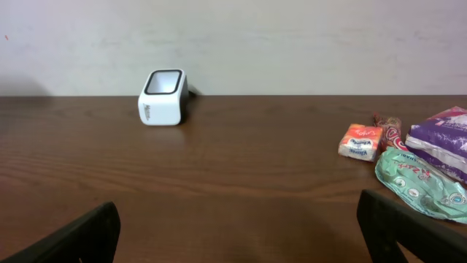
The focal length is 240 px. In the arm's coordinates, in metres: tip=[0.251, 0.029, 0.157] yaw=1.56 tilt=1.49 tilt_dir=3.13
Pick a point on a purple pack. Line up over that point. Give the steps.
Purple pack: pixel (436, 137)
Spot straight below the gripper: below the image
Offset right in the image ≈ 0.286 m
Offset up in the image ≈ 0.223 m
Image right, in the arm's axes = (cos(yaw), sin(yaw)) = (cos(1.56), sin(1.56)) = (0.011, 1.000)
Image up, in the arm's axes = (-sin(yaw), cos(yaw)) = (-1.000, 0.011)
Move = offset right · image right + offset up · image up = 0.286 · (0.011, 1.000) + 0.223 · (-1.000, 0.011) = (-0.220, 0.288) m
Goal = tip + move = (0.251, 0.029) + (-0.220, 0.288) = (0.031, 0.317) m
Length of the move = √((-0.220)² + 0.288²) = 0.362 m
Lined up already (within 0.02 m)? 0.362 ≥ 0.02, so no
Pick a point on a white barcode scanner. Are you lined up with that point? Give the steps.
White barcode scanner: pixel (163, 99)
Spot straight below the gripper: below the image
Offset right in the image ≈ -0.144 m
Offset up in the image ≈ 0.379 m
Image right, in the arm's axes = (cos(yaw), sin(yaw)) = (cos(1.56), sin(1.56)) = (0.011, 1.000)
Image up, in the arm's axes = (-sin(yaw), cos(yaw)) = (-1.000, 0.011)
Move = offset right · image right + offset up · image up = -0.144 · (0.011, 1.000) + 0.379 · (-1.000, 0.011) = (-0.381, -0.140) m
Goal = tip + move = (0.251, 0.029) + (-0.381, -0.140) = (-0.130, -0.111) m
Length of the move = √((-0.381)² + (-0.140)²) = 0.406 m
Lined up (within 0.02 m)? 0.406 ≥ 0.02, so no
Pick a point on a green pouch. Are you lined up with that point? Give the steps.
Green pouch: pixel (433, 194)
Spot straight below the gripper: below the image
Offset right in the image ≈ 0.229 m
Offset up in the image ≈ 0.137 m
Image right, in the arm's axes = (cos(yaw), sin(yaw)) = (cos(1.56), sin(1.56)) = (0.011, 1.000)
Image up, in the arm's axes = (-sin(yaw), cos(yaw)) = (-1.000, 0.011)
Move = offset right · image right + offset up · image up = 0.229 · (0.011, 1.000) + 0.137 · (-1.000, 0.011) = (-0.134, 0.231) m
Goal = tip + move = (0.251, 0.029) + (-0.134, 0.231) = (0.117, 0.260) m
Length of the move = √((-0.134)² + 0.231²) = 0.267 m
Lined up (within 0.02 m)? 0.267 ≥ 0.02, so no
